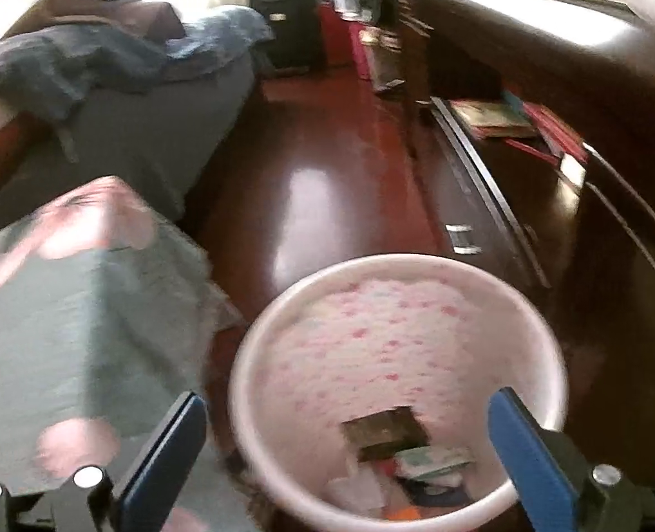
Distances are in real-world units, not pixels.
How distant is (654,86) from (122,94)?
2.955ft

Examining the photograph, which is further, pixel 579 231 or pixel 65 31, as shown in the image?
pixel 65 31

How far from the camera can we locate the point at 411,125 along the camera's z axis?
1.221 meters

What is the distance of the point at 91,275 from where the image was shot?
0.243 m

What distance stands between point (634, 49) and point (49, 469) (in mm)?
368

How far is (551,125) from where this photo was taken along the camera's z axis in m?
0.412

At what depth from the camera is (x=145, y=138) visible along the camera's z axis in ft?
2.778

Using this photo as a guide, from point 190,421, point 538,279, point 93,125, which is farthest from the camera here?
point 93,125

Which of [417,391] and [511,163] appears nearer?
[417,391]

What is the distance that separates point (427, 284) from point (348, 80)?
2320 mm

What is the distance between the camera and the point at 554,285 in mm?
333

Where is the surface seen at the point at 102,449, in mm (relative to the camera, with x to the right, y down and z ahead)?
(-105, 82, 146)

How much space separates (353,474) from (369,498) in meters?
0.034

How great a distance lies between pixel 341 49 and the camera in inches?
95.68

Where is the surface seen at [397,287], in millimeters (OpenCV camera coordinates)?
(60, 19, 337)

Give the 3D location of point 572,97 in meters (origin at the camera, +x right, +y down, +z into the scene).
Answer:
(0.181, -0.130, 0.236)

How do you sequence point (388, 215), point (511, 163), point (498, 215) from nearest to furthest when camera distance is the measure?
point (498, 215)
point (511, 163)
point (388, 215)

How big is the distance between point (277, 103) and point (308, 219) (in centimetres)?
124.2

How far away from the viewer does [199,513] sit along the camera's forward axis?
20.7cm

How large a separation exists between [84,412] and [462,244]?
2.100 feet

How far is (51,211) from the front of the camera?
0.343 meters

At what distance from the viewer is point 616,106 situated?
184mm

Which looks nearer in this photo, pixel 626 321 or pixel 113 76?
pixel 626 321
